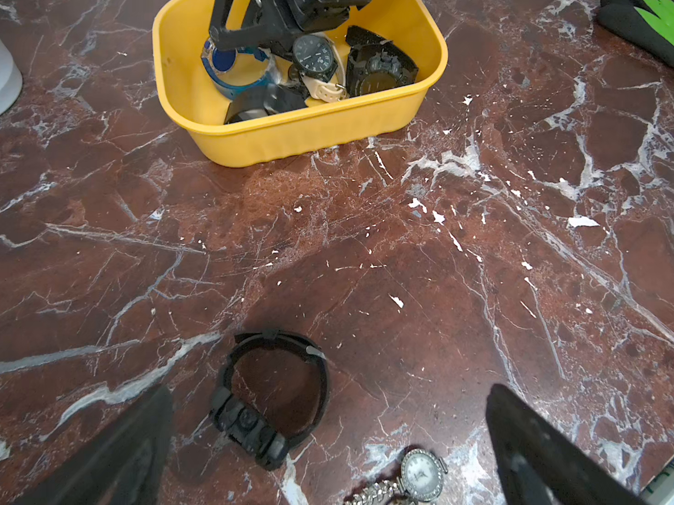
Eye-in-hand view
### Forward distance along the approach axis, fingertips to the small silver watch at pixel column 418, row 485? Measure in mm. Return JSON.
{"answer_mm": 43}

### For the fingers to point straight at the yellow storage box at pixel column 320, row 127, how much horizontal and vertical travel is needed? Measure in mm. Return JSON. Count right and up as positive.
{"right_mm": -10, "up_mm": 41}

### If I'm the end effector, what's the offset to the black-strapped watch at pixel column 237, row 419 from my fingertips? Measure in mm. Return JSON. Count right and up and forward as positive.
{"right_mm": -53, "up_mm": -80, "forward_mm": 47}

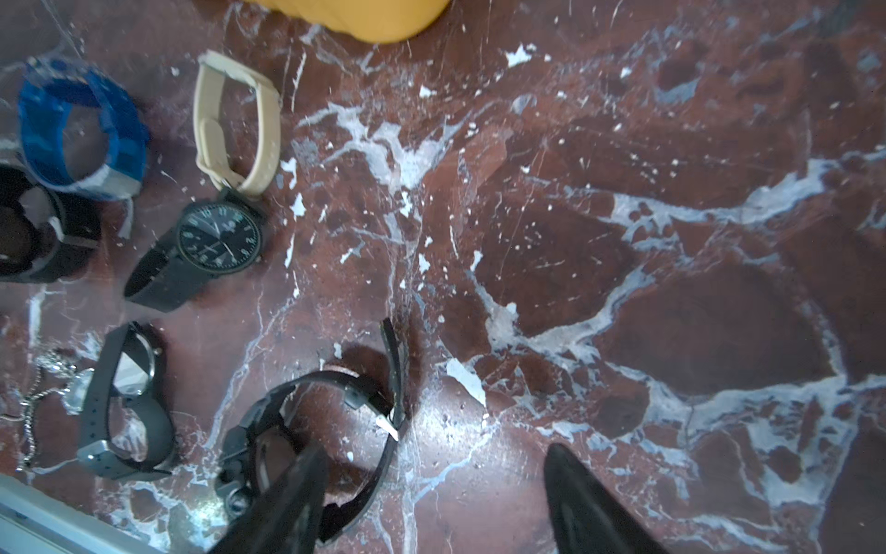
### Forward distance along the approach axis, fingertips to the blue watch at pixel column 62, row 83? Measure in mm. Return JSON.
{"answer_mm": 154}

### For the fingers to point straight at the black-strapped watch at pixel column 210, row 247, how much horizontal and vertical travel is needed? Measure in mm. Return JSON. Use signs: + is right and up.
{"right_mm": -123, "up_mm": 26}

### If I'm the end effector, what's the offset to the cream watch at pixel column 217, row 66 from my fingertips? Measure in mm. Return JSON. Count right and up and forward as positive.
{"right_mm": -111, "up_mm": 108, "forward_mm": 124}

